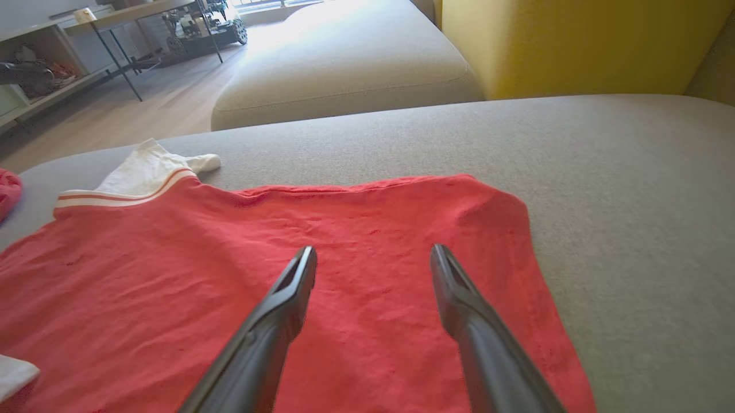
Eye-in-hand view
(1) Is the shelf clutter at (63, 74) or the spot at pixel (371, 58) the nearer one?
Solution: the spot at pixel (371, 58)
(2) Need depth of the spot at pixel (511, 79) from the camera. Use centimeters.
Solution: 49.5 cm
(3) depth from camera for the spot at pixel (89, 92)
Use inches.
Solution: 84.8 in
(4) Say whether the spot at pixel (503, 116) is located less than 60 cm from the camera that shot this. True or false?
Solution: true
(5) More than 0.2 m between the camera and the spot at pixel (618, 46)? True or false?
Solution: true
